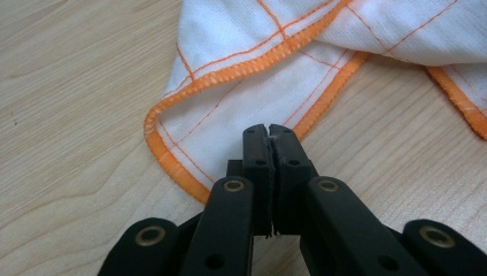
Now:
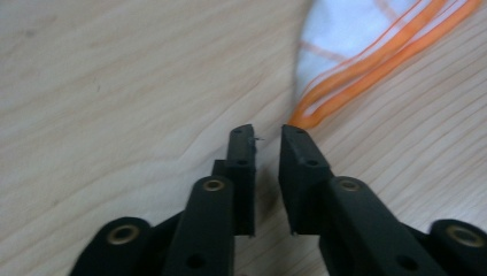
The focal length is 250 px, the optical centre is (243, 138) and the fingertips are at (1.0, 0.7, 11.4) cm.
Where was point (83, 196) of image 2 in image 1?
out of view
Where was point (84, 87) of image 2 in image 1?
[0, 124]
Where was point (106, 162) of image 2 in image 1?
[18, 205]
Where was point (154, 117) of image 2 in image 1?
[72, 151]
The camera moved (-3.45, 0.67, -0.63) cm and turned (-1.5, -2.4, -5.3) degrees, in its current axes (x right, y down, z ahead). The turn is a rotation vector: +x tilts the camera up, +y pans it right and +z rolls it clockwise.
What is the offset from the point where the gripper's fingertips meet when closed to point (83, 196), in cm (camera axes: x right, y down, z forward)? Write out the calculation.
Same point in image 1: out of view, so can't triangulate
Estimated depth: about 12.7 cm
Right of the camera = (x - centre x) * depth / focal length = (83 - 243) * 12.7 / 250 = -8.1 cm
Down from the camera = (y - centre y) * depth / focal length = (196 - 138) * 12.7 / 250 = 2.9 cm
From the fingertips = (right, down, depth) - fingertips = (-8.1, 2.9, 12.7) - (1.0, 0.7, 11.4) = (-9.1, 2.2, 1.3) cm
Between the fingers? no
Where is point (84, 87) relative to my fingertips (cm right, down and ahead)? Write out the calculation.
Same point in image 1: (0, 124)
Lens distortion: small
With the camera's turn undone = (0, 124) rotated by (1.5, 2.4, 5.3) degrees = (21, 97)
Shift in x = 21 - 84 = -63 px
Pixels from centre = 21 - 243 = -222 px
Depth = (focal length * move right - pixels from centre * move ahead) / shift = (250 * (-3.45) - (-222) * (-0.63)) / (-63) = (-862.5 - 139.86) / (-63) = -1002.36 / (-63) = 15.9 cm
Right of the camera = (x - centre x) * depth / focal length = (84 - 243) * 15.9 / 250 = -10.1 cm
Down from the camera = (y - centre y) * depth / focal length = (87 - 138) * 15.9 / 250 = -3.2 cm
From the fingertips = (right, down, depth) - fingertips = (-10.1, -3.2, 15.9) - (1.0, 0.7, 11.4) = (-11.1, -3.9, 4.5) cm
Between the fingers? no
